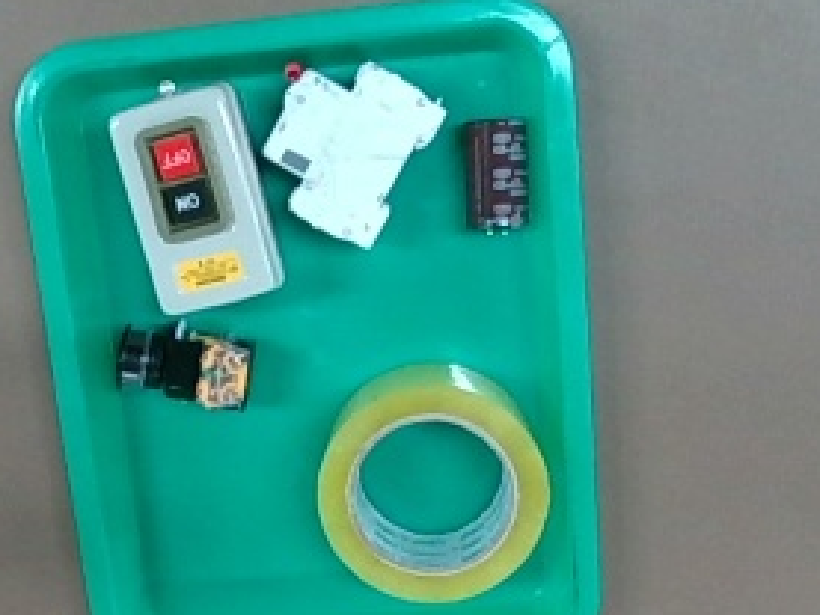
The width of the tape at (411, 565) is 109 mm.
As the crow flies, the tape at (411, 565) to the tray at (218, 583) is 116 mm.
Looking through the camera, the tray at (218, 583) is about 626 mm away.
